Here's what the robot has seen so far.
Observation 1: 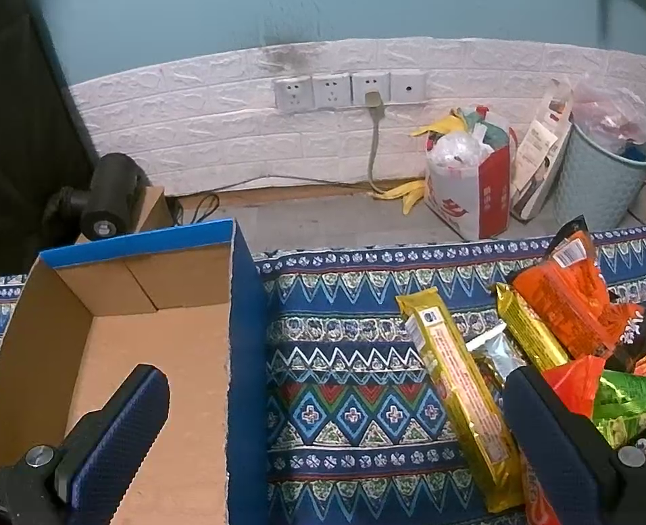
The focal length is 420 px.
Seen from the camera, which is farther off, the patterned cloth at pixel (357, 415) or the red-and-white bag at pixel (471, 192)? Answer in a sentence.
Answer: Between the patterned cloth at pixel (357, 415) and the red-and-white bag at pixel (471, 192), the object deeper in the scene is the red-and-white bag.
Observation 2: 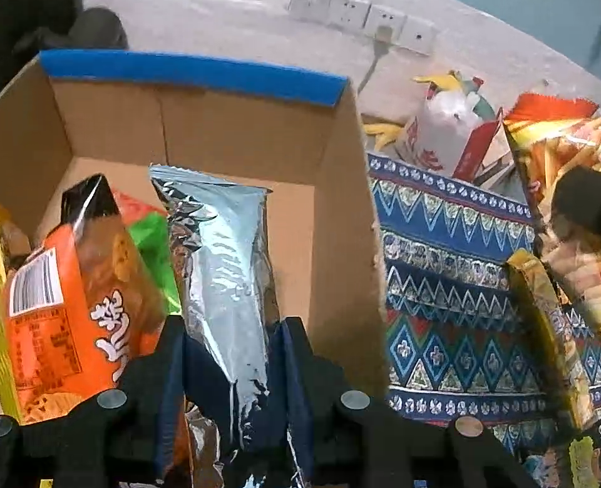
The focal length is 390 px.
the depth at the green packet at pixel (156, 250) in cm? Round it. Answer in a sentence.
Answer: Along the camera's viewing axis, the green packet at pixel (156, 250) is 21 cm out.
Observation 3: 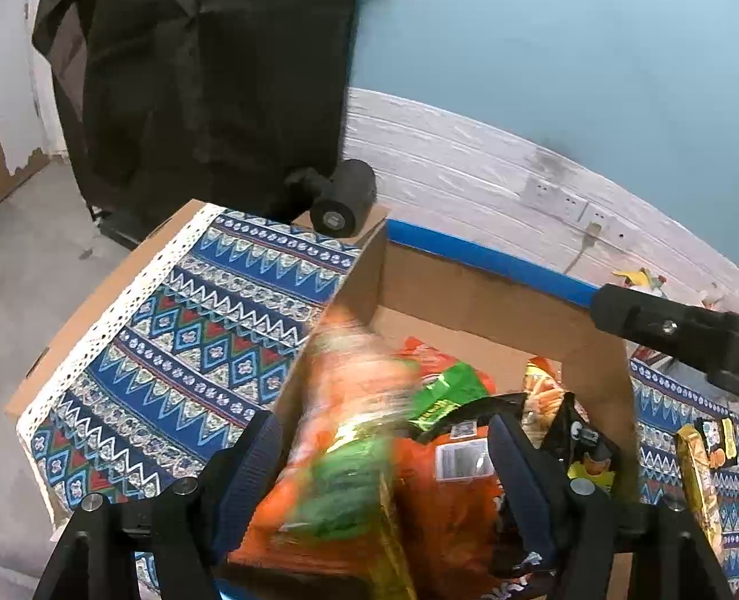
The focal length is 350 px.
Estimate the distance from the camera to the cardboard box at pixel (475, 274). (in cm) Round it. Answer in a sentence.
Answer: The z-distance from the camera to the cardboard box at pixel (475, 274) is 31 cm.
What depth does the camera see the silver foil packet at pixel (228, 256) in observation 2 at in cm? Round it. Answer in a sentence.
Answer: The distance from the camera to the silver foil packet at pixel (228, 256) in observation 2 is 11 cm.
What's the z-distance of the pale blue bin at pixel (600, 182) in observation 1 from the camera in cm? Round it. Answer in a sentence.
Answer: From the look of it, the pale blue bin at pixel (600, 182) in observation 1 is 77 cm from the camera.
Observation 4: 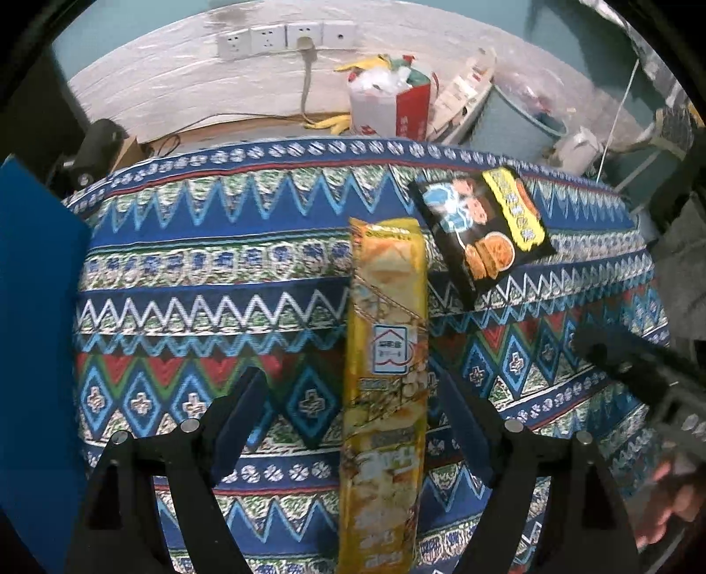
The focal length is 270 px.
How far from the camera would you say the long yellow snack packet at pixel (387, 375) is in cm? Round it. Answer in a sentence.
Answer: The image puts the long yellow snack packet at pixel (387, 375) at a depth of 12 cm.
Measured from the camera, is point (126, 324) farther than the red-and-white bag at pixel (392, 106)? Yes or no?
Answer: No.
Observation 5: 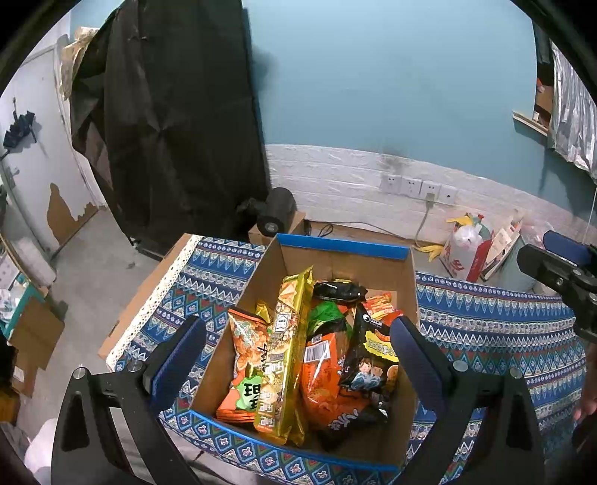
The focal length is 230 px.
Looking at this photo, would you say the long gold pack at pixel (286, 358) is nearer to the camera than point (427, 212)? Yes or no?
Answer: Yes.
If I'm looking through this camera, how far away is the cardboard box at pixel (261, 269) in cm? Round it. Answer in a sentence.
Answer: From the look of it, the cardboard box at pixel (261, 269) is 35 cm from the camera.
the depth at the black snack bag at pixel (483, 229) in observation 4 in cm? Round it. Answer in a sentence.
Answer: Seen from the camera, the black snack bag at pixel (483, 229) in observation 4 lies at a depth of 16 cm.
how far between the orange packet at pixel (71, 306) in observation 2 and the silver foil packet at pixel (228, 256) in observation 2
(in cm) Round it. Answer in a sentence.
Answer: The real-world distance between the orange packet at pixel (71, 306) in observation 2 and the silver foil packet at pixel (228, 256) in observation 2 is approximately 7 cm.
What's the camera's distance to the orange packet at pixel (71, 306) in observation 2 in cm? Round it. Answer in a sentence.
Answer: The estimated depth of the orange packet at pixel (71, 306) in observation 2 from the camera is 12 cm.
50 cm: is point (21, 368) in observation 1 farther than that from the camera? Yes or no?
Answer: No.
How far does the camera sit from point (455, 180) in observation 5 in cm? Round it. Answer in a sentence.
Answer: Relative to the camera, point (455, 180) in observation 5 sits at a depth of 72 cm.
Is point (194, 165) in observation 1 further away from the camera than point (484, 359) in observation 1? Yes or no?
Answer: Yes.
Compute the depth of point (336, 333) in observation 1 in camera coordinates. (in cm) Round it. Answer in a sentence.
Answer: Looking through the camera, point (336, 333) in observation 1 is about 38 cm away.
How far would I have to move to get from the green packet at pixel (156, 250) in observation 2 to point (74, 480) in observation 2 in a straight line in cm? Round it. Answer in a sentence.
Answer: The green packet at pixel (156, 250) in observation 2 and point (74, 480) in observation 2 sit about 17 cm from each other.
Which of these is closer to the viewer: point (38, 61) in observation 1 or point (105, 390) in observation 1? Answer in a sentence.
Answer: Between point (38, 61) in observation 1 and point (105, 390) in observation 1, the one closer to the camera is point (105, 390) in observation 1.
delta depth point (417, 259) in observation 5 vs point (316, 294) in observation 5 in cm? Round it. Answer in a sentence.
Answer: The additional distance from the camera to point (417, 259) in observation 5, beyond point (316, 294) in observation 5, is 58 cm.
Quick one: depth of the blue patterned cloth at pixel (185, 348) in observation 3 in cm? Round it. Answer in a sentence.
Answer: The scene depth at the blue patterned cloth at pixel (185, 348) in observation 3 is 32 cm.
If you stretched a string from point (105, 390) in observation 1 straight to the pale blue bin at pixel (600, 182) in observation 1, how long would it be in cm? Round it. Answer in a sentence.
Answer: The segment joining point (105, 390) in observation 1 and the pale blue bin at pixel (600, 182) in observation 1 has a length of 99 cm.
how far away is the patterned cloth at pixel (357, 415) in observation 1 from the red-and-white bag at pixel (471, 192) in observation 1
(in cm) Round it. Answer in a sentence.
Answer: As the crow flies, the red-and-white bag at pixel (471, 192) in observation 1 to the patterned cloth at pixel (357, 415) in observation 1 is 59 cm.
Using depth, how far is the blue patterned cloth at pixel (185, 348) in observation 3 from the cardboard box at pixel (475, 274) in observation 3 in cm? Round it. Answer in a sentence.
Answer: A straight line from the blue patterned cloth at pixel (185, 348) in observation 3 to the cardboard box at pixel (475, 274) in observation 3 would be 29 cm long.
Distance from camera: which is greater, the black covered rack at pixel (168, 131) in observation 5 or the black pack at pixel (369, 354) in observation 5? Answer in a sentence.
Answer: Of the black covered rack at pixel (168, 131) in observation 5 and the black pack at pixel (369, 354) in observation 5, the one farther from the camera is the black covered rack.
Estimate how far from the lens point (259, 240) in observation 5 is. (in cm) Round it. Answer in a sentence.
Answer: The camera sees point (259, 240) in observation 5 at a depth of 97 cm.
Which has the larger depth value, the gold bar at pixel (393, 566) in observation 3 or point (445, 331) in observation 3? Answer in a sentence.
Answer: Given the gold bar at pixel (393, 566) in observation 3 and point (445, 331) in observation 3, the farther one from the lens is point (445, 331) in observation 3.
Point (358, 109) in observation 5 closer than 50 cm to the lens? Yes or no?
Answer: No.
